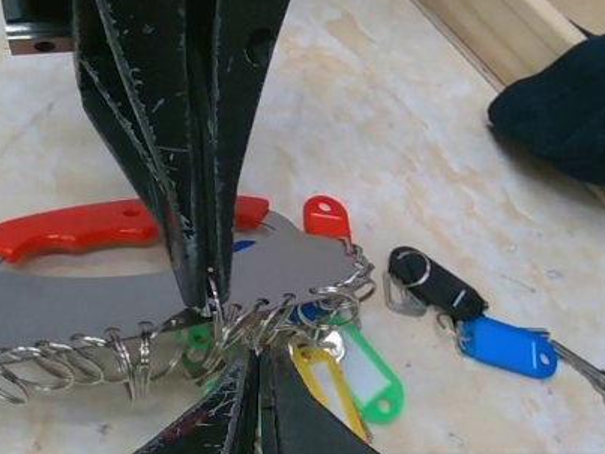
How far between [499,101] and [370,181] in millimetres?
103

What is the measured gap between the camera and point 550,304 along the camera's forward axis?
0.292 meters

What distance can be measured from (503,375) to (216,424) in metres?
0.200

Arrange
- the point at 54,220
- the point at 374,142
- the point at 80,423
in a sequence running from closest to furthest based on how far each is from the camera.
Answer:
the point at 80,423, the point at 54,220, the point at 374,142

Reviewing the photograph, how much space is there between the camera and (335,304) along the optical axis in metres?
0.211

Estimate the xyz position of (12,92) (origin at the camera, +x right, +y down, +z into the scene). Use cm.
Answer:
(-13.1, -6.1, 26.6)

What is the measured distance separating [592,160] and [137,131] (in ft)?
0.786

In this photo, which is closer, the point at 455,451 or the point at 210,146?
the point at 210,146

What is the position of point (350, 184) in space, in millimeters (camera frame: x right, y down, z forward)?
(24, -21, 298)

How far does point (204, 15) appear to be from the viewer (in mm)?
140

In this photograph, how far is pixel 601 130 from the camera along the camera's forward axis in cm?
30.4

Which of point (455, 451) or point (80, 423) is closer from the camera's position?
point (80, 423)

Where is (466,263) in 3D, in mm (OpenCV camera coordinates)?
(80, 18, 291)

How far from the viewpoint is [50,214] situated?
0.218 m

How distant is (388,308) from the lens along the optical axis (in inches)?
10.22

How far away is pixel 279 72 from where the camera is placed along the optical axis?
332 millimetres

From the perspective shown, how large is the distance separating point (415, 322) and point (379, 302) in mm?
18

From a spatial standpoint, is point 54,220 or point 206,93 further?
point 54,220

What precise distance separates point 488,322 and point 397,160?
10.1 centimetres

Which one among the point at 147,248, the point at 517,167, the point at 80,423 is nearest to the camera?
the point at 80,423

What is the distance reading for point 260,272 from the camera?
208 mm

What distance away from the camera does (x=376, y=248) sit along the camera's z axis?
278 mm

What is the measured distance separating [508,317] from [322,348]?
104mm
